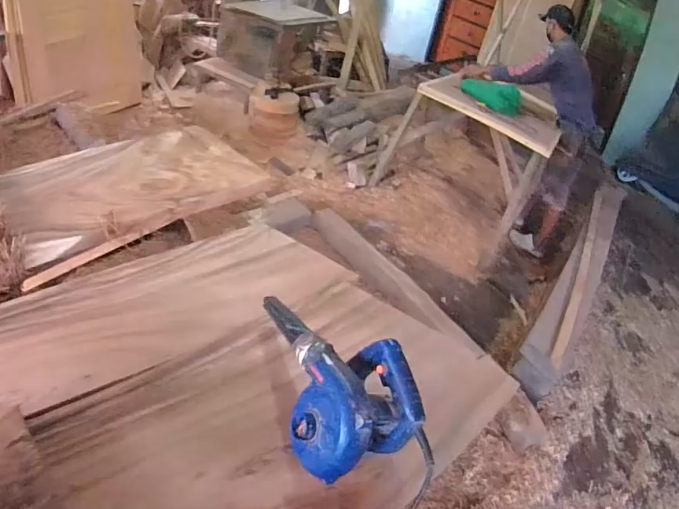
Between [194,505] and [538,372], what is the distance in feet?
6.377

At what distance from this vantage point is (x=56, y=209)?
3.255 ft

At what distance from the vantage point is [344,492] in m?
0.675

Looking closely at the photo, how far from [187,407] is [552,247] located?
318.5 centimetres

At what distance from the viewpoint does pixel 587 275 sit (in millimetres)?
2793

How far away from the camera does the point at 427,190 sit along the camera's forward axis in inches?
128.94

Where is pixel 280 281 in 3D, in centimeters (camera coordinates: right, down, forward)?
(-12.0, 5.6, 98.9)

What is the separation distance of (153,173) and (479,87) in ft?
7.062

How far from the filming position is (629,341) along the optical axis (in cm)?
275.6

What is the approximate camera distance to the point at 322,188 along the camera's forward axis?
311.5cm

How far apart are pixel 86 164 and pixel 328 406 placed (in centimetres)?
96.3

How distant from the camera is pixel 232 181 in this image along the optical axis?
1.259 m

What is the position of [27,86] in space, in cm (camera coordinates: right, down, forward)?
(-212.6, -120.9, 271.5)

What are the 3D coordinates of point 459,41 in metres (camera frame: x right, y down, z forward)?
(1.765, -2.885, 6.094)

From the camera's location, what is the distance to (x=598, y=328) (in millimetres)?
2723

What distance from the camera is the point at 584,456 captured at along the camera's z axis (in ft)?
6.430
